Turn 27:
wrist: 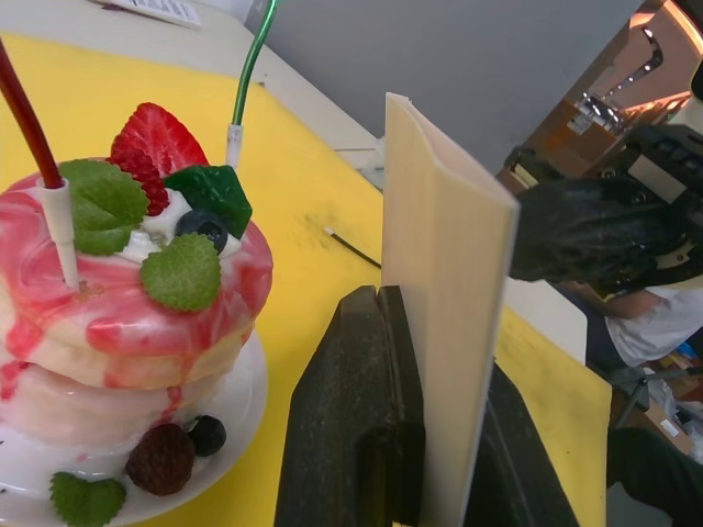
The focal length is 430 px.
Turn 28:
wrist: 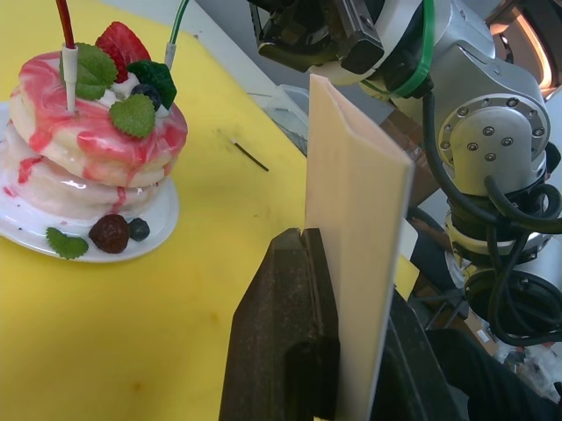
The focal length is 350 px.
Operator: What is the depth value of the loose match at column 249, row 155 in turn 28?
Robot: 379 millimeters
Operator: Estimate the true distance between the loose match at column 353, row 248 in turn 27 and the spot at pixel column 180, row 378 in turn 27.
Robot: 216 millimeters
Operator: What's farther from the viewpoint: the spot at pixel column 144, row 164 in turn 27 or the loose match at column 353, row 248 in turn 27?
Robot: the loose match at column 353, row 248 in turn 27
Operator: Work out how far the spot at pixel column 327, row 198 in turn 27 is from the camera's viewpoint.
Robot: 374 millimeters
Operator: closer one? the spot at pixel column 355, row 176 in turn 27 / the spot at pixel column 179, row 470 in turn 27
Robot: the spot at pixel column 179, row 470 in turn 27
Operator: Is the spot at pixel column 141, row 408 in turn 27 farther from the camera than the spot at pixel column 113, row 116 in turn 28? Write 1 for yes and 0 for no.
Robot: 0
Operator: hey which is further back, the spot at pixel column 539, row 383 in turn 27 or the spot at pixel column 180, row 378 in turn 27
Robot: the spot at pixel column 539, row 383 in turn 27
